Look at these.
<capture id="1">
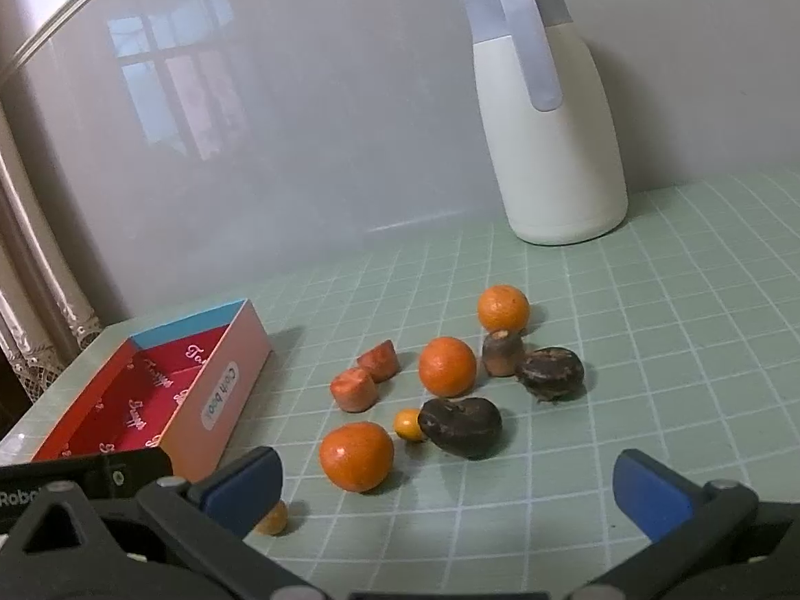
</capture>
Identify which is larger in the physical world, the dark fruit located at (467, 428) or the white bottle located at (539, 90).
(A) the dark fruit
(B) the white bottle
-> (B) the white bottle
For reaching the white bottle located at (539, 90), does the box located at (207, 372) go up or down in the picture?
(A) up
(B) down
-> (A) up
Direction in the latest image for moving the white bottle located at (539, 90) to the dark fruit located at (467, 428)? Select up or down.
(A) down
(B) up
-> (A) down
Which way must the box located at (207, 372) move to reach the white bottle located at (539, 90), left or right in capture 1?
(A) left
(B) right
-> (B) right
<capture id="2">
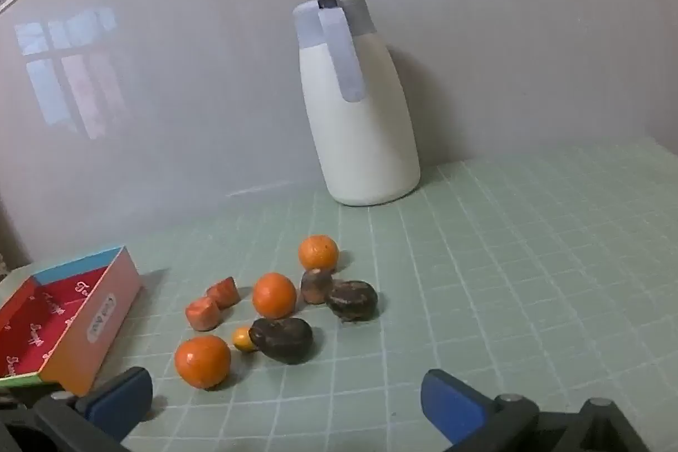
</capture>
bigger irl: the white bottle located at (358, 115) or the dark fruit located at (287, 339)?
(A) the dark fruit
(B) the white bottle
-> (B) the white bottle
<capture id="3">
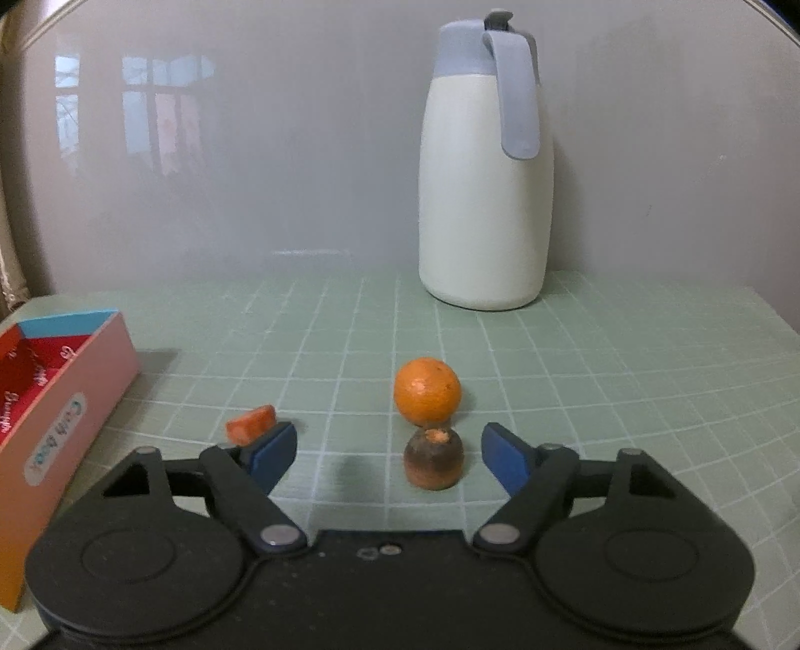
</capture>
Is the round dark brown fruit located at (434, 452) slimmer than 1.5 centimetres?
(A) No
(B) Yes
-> (A) No
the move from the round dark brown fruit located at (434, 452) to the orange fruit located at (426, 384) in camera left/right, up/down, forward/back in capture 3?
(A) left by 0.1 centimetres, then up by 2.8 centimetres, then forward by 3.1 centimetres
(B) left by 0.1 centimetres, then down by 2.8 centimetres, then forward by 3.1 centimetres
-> (A) left by 0.1 centimetres, then up by 2.8 centimetres, then forward by 3.1 centimetres
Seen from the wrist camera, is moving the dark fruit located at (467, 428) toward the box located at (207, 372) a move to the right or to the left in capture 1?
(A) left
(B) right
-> (A) left
